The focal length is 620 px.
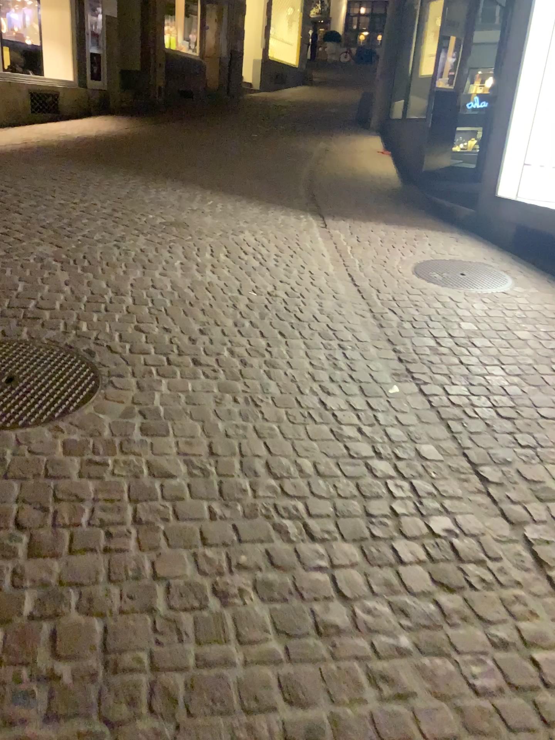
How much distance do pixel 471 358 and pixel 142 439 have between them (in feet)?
6.05

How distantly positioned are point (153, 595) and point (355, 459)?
0.97m

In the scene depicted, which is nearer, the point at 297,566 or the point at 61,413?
the point at 297,566

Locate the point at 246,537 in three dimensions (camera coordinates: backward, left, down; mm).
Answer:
(-1849, 92, 528)

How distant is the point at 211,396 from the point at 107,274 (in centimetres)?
133

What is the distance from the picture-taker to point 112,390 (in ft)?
8.04

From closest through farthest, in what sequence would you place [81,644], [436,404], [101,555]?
[81,644] → [101,555] → [436,404]

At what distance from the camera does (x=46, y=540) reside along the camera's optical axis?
1698 millimetres

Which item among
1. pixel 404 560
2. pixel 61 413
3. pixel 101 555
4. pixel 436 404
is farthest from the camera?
pixel 436 404

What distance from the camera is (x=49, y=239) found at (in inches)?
151

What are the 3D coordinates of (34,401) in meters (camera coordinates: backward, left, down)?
(-2.29, 0.90, 0.15)

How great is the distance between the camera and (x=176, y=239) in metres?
4.25

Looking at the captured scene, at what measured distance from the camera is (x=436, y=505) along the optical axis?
84.1 inches

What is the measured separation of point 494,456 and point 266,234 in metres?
2.84

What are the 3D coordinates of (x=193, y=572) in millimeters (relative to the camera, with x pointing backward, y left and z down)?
(-1690, 227, 578)

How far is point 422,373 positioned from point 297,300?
97 cm

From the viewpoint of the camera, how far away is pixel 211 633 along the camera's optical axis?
1.52m

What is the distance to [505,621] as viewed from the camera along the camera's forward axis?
1.72 metres

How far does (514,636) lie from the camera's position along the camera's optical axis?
1676mm

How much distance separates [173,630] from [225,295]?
2292 mm

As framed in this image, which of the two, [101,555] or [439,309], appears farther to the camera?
[439,309]

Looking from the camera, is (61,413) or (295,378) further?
(295,378)

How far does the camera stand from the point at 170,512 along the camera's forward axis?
6.18 feet
